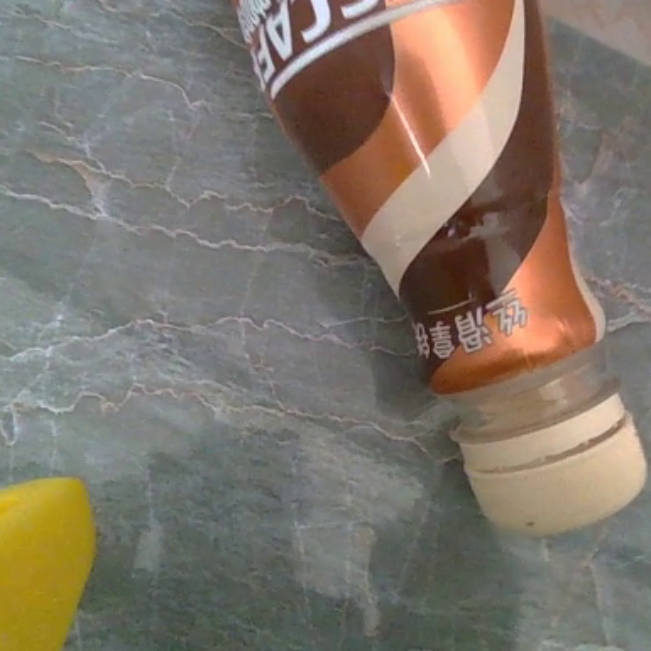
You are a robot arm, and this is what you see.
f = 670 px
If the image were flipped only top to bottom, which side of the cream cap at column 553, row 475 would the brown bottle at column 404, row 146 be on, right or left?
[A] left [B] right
[A] left

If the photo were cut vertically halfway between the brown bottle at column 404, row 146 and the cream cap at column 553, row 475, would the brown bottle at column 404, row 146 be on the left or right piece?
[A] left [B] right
[A] left

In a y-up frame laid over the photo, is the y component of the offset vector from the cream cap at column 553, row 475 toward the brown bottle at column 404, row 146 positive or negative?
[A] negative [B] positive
[B] positive

